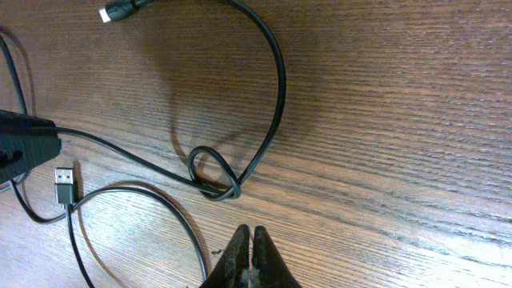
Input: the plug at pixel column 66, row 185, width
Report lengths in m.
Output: ~0.017 m.
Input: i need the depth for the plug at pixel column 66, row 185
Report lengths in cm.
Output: ~20.7 cm.
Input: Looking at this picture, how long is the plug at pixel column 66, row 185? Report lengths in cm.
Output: ~3.0 cm.
